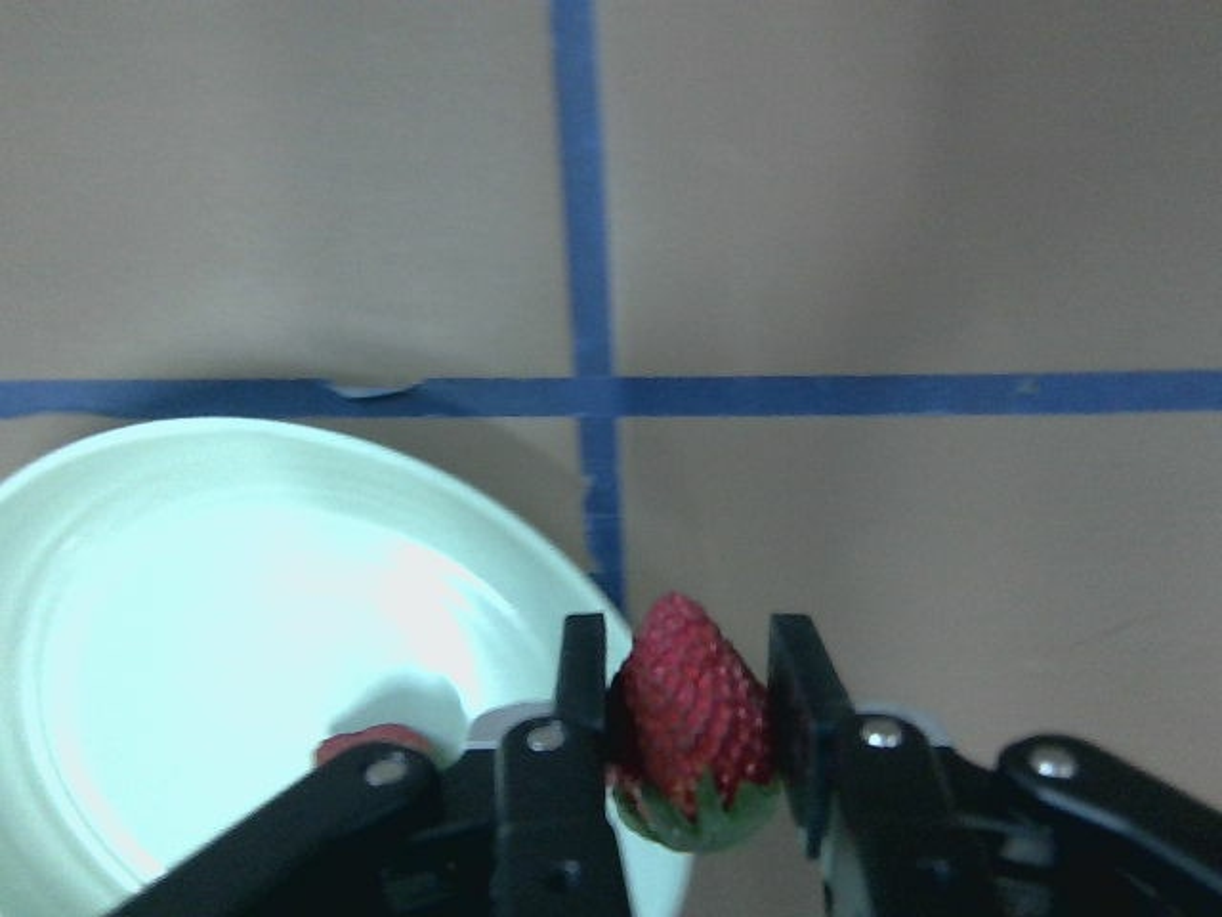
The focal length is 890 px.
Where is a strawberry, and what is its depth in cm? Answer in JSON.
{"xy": [690, 736], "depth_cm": 13.7}
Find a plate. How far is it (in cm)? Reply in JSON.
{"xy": [231, 593], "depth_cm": 22.7}
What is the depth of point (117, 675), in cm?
23.5
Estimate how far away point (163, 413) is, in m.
0.22
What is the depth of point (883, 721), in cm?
11.6
